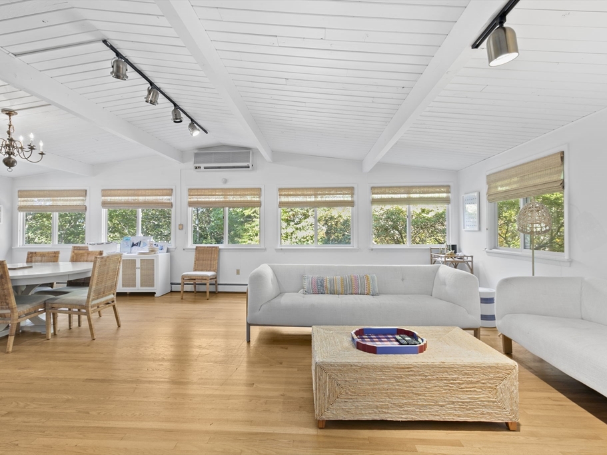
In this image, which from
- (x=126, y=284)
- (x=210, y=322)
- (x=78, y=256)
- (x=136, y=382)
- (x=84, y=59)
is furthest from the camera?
(x=126, y=284)

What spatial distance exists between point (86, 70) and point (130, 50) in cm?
62

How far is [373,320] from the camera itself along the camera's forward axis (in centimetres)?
320

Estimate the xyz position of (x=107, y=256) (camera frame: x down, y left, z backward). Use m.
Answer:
(0.31, 2.14, -3.68)

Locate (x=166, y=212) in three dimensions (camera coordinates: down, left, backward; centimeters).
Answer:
(-28, 262, -651)

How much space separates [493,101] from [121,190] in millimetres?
6194

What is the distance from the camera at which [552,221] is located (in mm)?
3657

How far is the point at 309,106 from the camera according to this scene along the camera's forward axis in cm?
371

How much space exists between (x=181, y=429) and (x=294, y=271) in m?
2.20

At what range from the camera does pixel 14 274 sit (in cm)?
322

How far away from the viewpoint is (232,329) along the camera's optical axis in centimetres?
383

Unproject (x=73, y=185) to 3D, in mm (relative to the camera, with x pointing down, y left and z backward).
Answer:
(-811, 4452, -6535)

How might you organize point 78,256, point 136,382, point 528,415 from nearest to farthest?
point 528,415 < point 136,382 < point 78,256

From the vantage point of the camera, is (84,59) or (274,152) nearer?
(84,59)

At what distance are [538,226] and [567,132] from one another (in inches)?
37.5

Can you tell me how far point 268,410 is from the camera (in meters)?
2.10

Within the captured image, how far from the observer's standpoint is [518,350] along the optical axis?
3.21 meters

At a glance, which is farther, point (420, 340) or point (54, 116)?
point (54, 116)

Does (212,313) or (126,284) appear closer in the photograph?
(212,313)

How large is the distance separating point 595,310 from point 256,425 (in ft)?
8.91

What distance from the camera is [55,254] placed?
478 cm

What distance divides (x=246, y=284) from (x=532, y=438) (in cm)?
491

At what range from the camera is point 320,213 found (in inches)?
250
